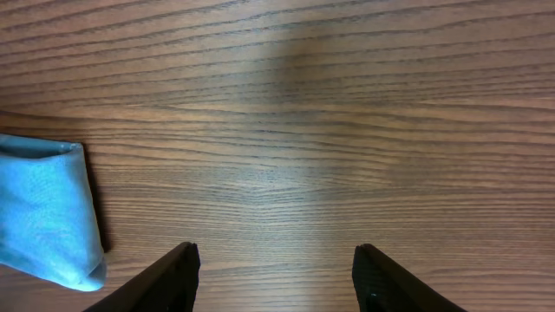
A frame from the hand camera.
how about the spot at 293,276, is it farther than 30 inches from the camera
no
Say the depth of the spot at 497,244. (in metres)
about 0.249 metres
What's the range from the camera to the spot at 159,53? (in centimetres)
about 19.2 centimetres
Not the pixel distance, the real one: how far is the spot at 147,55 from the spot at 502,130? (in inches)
about 10.1 inches
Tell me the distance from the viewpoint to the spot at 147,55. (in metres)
about 0.193 metres
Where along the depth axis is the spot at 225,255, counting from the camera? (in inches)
about 11.0 inches
